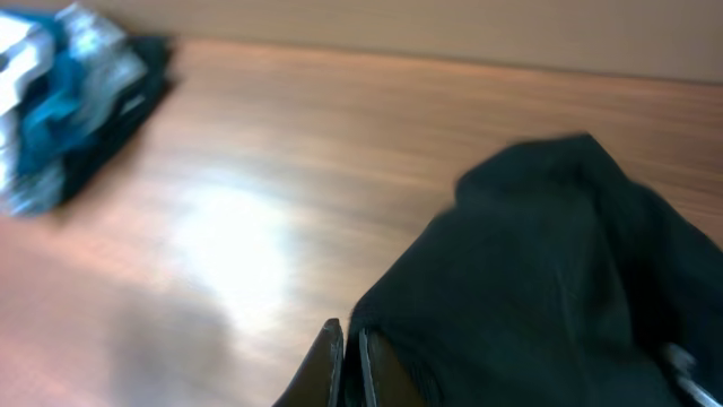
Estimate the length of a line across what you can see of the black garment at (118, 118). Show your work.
Real size ≈ 27.0 cm
Endpoints: (77, 192), (164, 37)
Size in pixels = √((164 − 77)² + (192 − 37)²) = 178 px
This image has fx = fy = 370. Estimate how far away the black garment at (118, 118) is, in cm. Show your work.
Distance = focal length × real size / size in pixels = 370 × 27.0 / 178 = 56.1 cm
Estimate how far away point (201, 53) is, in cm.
57.6
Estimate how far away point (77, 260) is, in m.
0.49
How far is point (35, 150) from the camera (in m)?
0.46
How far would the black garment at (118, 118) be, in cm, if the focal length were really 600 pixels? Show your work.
Distance = focal length × real size / size in pixels = 600 × 27.0 / 178 = 91.0 cm
